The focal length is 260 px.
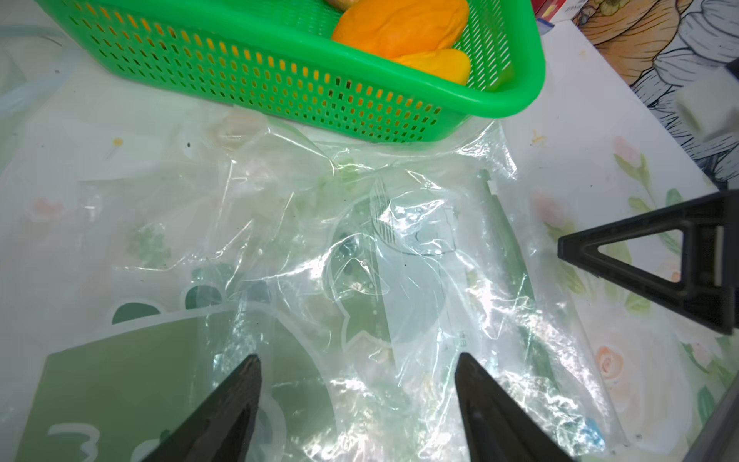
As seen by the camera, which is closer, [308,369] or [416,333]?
[308,369]

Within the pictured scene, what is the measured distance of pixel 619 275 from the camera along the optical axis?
0.544 feet

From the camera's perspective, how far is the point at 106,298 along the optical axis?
0.523 ft

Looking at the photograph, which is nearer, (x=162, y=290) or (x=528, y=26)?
(x=162, y=290)

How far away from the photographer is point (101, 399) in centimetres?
14.3

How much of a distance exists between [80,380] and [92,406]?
15 mm

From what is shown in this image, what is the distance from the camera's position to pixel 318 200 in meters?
0.215

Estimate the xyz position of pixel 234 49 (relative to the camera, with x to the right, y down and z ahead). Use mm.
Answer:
(-80, -102, 163)

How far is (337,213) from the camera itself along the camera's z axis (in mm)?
215

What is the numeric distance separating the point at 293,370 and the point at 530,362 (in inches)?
7.31

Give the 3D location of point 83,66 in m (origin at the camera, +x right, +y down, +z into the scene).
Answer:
(-0.225, -0.119, 0.209)

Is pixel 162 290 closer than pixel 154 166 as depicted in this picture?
Yes

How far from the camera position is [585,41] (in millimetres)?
430

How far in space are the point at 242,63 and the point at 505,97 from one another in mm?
176

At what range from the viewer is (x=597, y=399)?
0.213m

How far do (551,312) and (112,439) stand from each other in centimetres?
31.8

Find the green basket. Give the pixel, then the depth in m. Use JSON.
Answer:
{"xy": [280, 80], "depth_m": 0.183}

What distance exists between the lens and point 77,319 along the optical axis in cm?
15.3
